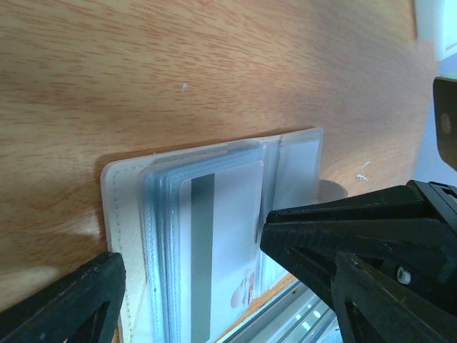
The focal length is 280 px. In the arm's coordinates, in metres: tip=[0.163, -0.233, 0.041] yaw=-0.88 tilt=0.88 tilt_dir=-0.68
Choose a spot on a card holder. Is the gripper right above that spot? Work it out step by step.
Card holder: pixel (286, 157)
Spot straight below the gripper: (181, 242)
Gap right in the image ~ 0.086 m
Gap up in the image ~ 0.019 m
Image right, in the arm's axes = (cos(yaw), sin(yaw)) = (cos(-0.88), sin(-0.88)) = (0.637, -0.771)
Image up, in the arm's axes = (-sin(yaw), cos(yaw)) = (0.771, 0.637)
Move = gap right * image right + gap up * image up = 0.086 * (0.637, -0.771) + 0.019 * (0.771, 0.637) = (0.069, -0.054) m
Target = tip + move = (0.163, -0.233) + (0.069, -0.054) = (0.232, -0.287) m
Distance to move = sqrt(0.069**2 + (-0.054)**2) = 0.088 m
Lined up (within 0.02 m)? 0.088 >= 0.02, so no
